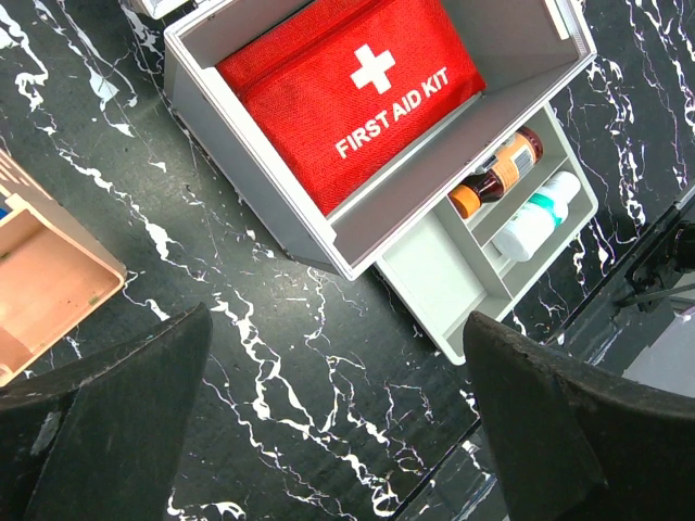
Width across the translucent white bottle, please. 37 mm.
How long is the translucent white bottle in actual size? 107 mm.
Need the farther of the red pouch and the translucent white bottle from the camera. The translucent white bottle.
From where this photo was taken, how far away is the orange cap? 377 mm.
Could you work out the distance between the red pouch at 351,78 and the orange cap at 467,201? 145 mm.
